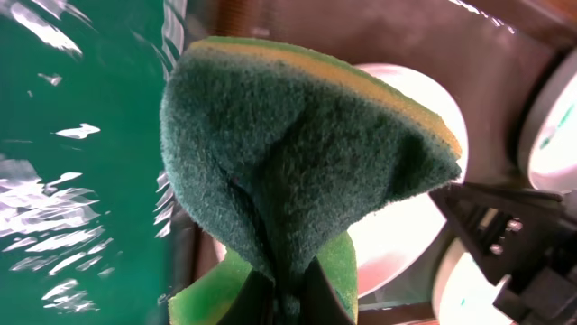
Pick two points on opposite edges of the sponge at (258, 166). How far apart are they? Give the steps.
True size ≈ 5.4 cm
Opposite edges: (196, 221), (367, 74)
Size in the image = √((367 - 196)² + (221 - 74)²) = 225 px
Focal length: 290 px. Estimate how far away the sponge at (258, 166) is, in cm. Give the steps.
Depth = focal length × true size / size in the image = 290 × 5.4 / 225 = 7.0 cm
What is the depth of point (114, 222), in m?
0.165
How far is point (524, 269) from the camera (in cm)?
18.1
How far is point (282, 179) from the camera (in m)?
0.068
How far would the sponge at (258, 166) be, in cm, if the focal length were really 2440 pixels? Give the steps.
Depth = focal length × true size / size in the image = 2440 × 5.4 / 225 = 58.6 cm
